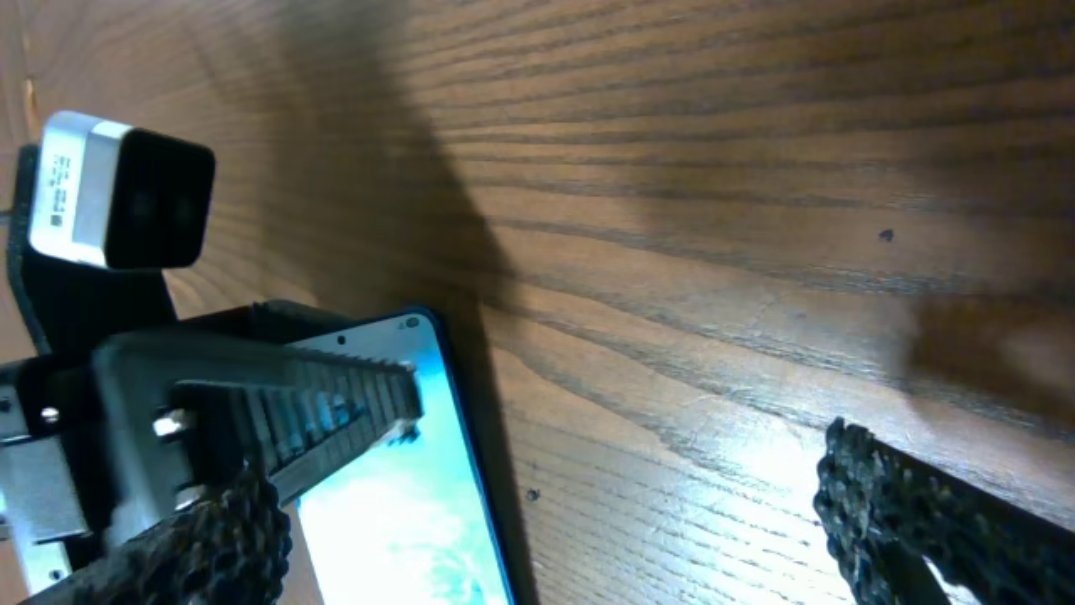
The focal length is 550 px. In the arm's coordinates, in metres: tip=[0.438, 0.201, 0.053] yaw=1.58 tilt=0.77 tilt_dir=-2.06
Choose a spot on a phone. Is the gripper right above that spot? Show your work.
Phone: pixel (397, 521)
Where the gripper would land: (685, 420)
Offset right in the image ~ -0.107 m
Offset up in the image ~ -0.059 m
Image right, in the arm's axes = (cos(yaw), sin(yaw)) = (cos(1.58), sin(1.58)) = (-0.009, 1.000)
Image up, in the arm's axes = (-sin(yaw), cos(yaw)) = (-1.000, -0.009)
Move = offset right * image right + offset up * image up = -0.107 * (-0.009, 1.000) + (-0.059) * (-1.000, -0.009) = (0.060, -0.106) m
Goal = tip + move = (0.438, 0.201) + (0.060, -0.106) = (0.498, 0.095) m
Distance to move = sqrt(0.060**2 + (-0.106)**2) = 0.122 m
Lined up (within 0.02 m)? 0.122 >= 0.02, so no
